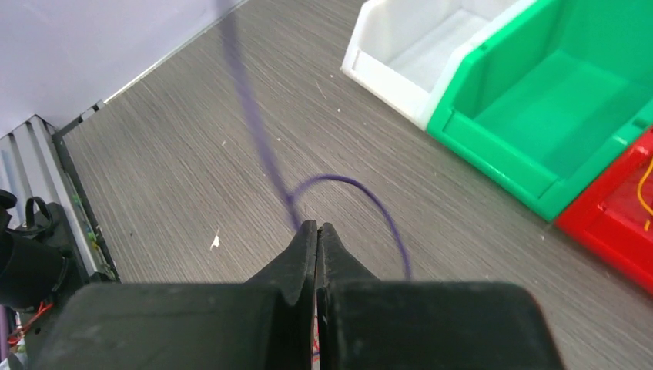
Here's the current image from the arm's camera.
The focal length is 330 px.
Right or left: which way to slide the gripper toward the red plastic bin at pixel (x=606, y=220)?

right

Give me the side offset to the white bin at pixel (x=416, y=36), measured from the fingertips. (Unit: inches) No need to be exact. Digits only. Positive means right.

4

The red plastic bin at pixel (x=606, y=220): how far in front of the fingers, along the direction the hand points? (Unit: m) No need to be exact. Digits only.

0.04

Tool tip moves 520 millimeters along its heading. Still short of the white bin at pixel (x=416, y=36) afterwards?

nope

